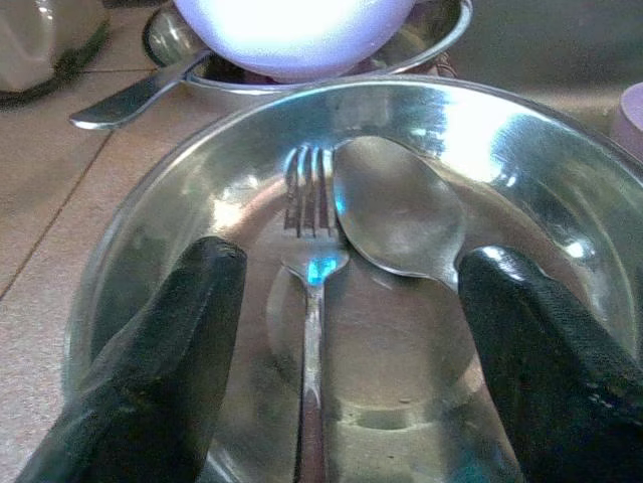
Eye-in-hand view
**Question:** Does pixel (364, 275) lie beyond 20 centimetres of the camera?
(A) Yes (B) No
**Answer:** (B) No

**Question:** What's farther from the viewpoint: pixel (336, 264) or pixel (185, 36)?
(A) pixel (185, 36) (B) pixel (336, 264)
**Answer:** (A) pixel (185, 36)

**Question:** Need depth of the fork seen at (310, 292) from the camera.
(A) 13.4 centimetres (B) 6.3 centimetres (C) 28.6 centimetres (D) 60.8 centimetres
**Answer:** (A) 13.4 centimetres

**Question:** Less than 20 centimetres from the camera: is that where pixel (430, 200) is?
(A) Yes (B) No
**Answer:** (A) Yes

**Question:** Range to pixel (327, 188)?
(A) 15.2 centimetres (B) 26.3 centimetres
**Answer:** (A) 15.2 centimetres

